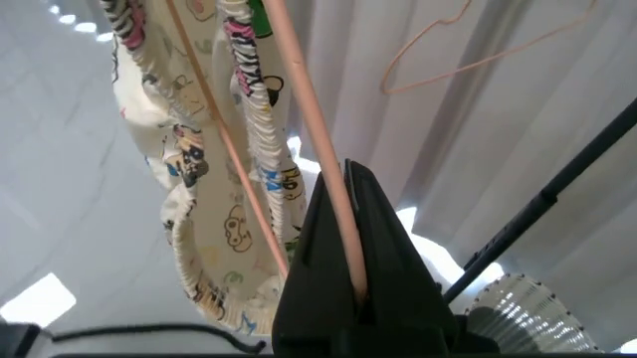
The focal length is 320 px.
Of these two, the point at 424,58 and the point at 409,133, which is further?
the point at 409,133

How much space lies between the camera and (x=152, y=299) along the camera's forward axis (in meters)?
1.04

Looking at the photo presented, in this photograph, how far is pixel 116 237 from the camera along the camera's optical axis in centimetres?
116.2

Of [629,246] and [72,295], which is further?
[72,295]

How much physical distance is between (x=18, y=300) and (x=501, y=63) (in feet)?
5.19

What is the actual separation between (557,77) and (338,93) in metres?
0.64

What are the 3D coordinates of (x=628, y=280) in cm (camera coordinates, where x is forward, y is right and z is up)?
(90.3, 89.5, -29.5)

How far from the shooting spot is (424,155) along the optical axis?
1.09 meters

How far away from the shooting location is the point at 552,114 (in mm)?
789

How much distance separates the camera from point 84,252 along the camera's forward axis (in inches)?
43.94

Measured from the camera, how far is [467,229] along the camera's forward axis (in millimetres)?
1131

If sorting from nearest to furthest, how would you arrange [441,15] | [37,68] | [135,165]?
[441,15], [135,165], [37,68]

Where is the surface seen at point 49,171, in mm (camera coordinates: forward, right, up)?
(1311, -1106, 28)

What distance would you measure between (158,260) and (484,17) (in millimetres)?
1229

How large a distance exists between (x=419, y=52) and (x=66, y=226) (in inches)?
53.23

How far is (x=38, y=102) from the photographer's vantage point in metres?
1.55

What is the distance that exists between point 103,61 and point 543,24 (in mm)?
2018

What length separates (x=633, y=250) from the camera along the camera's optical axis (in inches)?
33.45

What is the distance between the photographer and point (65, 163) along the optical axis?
1341 mm

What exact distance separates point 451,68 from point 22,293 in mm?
1488

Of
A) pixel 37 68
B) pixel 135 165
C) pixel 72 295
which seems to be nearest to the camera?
pixel 72 295

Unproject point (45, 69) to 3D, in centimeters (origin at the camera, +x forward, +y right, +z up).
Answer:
(169.5, -145.2, 58.6)

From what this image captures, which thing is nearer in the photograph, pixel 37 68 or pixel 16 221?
pixel 16 221
